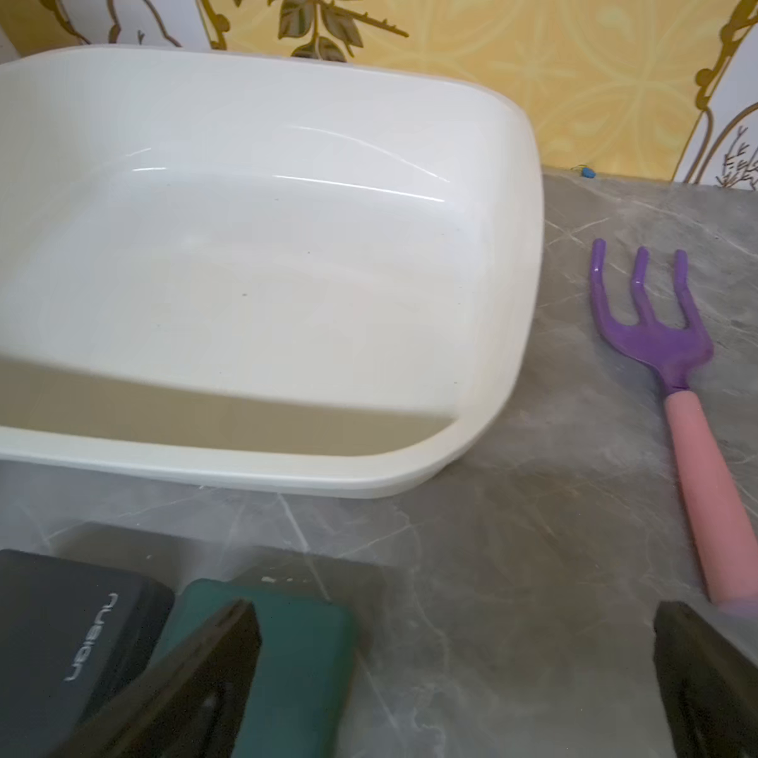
how far do the fingers have to go forward to get to the black pencil case at 19,649
Give it in inches. Number only.
Answer: 1.5
What's the lateral misalignment of the black pencil case at 19,649 relative to the jaws in inches? Number only. Use signs: + is right.
Answer: -6.4
Tell me the gap between the fingertips and the green case at 308,655. Give it in inches. Number only.
Answer: 3.8
As viewed from the wrist camera, by how much is the black pencil case at 19,649 above or below the gripper's line in inches? Number only. Count down as positive.
Answer: 2.7
